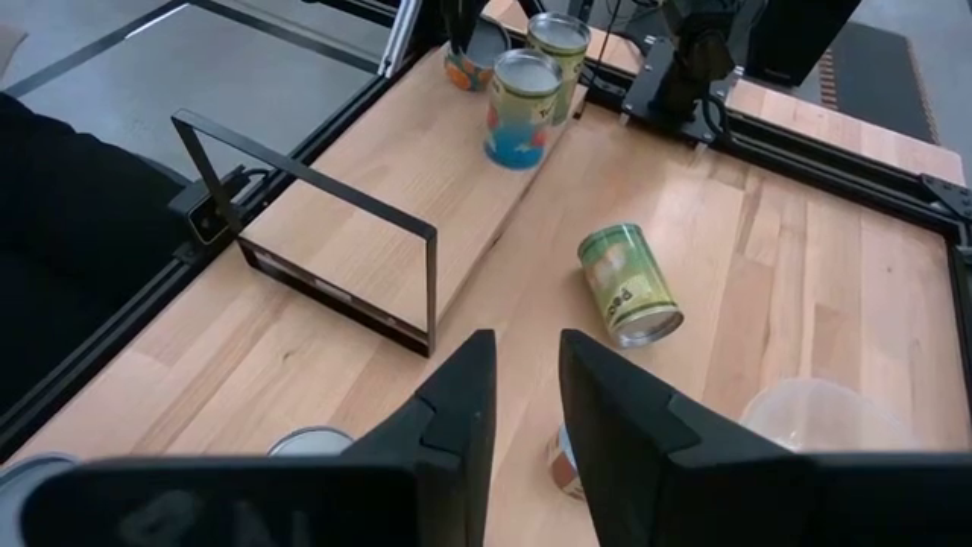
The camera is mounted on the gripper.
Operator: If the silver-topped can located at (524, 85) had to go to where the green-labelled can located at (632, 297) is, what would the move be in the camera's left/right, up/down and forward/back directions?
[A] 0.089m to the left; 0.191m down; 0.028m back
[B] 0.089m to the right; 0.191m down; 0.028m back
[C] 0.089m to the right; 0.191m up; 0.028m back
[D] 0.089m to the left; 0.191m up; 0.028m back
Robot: B
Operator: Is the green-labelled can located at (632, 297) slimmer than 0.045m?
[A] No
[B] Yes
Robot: A
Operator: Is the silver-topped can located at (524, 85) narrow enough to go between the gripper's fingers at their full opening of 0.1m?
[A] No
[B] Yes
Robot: B
